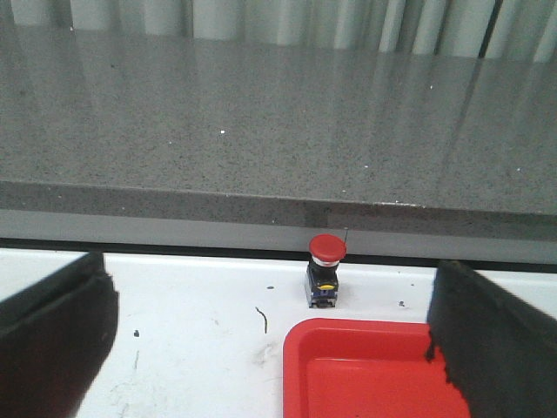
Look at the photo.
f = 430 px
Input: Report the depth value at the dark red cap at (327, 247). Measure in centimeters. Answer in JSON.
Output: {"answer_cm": 43.6}
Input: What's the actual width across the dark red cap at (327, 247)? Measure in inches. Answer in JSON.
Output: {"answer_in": 1.5}
